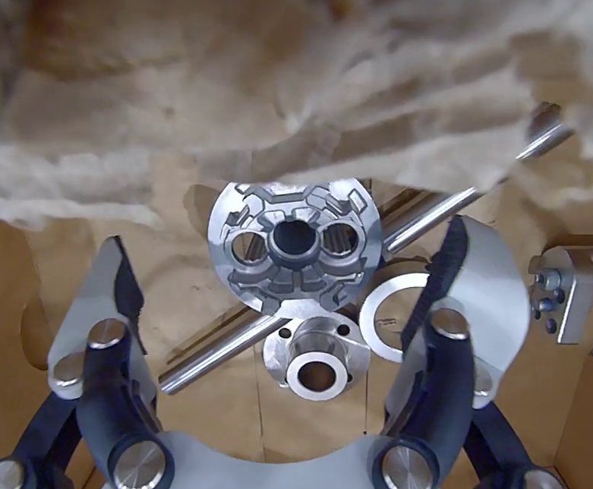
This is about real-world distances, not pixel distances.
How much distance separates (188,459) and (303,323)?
119 millimetres

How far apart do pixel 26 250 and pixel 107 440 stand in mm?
162

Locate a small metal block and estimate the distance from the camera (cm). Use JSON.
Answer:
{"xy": [565, 295], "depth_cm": 14.9}

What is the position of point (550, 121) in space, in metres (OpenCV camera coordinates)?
(0.100, -0.048, 0.137)

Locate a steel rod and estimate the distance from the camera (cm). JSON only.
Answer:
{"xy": [220, 347], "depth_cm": 18.2}

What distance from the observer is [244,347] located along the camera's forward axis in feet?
0.597

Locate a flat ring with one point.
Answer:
(381, 317)

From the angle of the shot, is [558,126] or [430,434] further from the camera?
[558,126]

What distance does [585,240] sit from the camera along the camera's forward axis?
16.4 cm

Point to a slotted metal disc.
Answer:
(291, 244)

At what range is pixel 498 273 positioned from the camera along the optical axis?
91 millimetres

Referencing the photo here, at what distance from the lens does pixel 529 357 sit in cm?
19.0

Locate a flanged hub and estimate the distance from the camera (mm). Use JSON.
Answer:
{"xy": [317, 363], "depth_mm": 181}

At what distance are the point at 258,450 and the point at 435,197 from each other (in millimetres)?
182

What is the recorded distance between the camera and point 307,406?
0.686 feet

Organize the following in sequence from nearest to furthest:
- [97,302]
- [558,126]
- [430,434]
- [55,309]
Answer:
[430,434] < [97,302] < [558,126] < [55,309]

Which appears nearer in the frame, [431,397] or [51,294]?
[431,397]

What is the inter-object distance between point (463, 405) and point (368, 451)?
2.1 centimetres

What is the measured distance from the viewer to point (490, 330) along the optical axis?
0.279ft

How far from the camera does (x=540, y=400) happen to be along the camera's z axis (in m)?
0.200

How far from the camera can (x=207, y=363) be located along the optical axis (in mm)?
185

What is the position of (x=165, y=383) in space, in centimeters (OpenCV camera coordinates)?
(-7.0, 7.3, 19.2)
